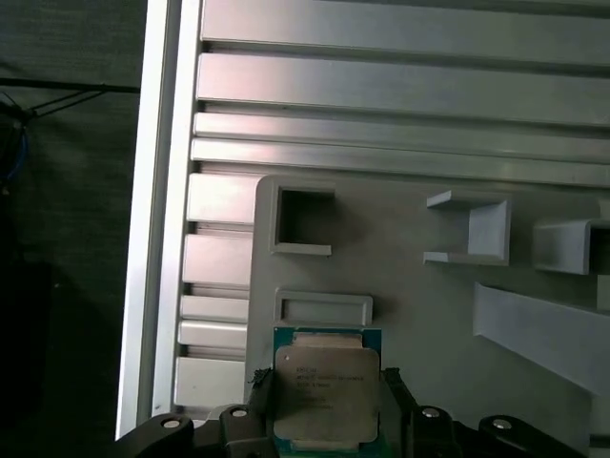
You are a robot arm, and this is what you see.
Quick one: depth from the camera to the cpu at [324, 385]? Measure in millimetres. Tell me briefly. Roughly 151mm.
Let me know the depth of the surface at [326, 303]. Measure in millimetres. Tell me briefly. About 226mm.
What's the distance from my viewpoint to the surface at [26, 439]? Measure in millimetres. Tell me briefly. Roughly 1073mm.
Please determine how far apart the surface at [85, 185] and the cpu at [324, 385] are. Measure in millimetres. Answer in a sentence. My estimate is 1158mm.
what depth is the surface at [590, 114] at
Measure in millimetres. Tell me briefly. Maybe 243mm.
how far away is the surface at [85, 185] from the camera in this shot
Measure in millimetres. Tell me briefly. Roughly 1094mm from the viewpoint.
